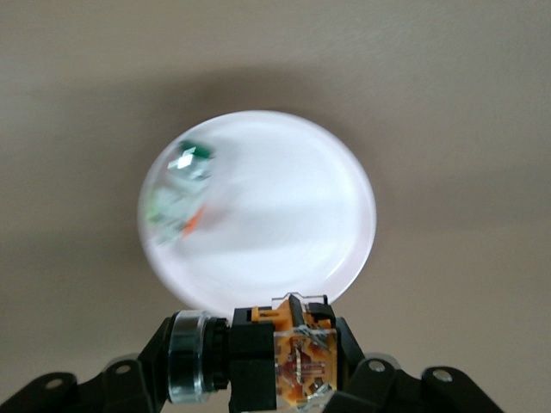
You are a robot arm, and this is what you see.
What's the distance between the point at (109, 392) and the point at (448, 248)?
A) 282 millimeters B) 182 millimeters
A
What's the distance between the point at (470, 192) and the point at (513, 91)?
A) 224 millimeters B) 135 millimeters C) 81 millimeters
C
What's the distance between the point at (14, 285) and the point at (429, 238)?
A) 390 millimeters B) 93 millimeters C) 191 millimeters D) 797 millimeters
A
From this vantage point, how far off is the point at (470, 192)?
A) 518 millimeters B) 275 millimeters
B
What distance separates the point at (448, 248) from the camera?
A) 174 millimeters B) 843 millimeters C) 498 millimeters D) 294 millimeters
D
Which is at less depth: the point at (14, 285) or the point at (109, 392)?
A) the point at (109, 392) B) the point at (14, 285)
A
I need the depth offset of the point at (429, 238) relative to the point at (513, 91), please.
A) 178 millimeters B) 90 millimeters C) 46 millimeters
C
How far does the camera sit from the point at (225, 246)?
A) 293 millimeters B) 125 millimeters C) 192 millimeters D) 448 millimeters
A
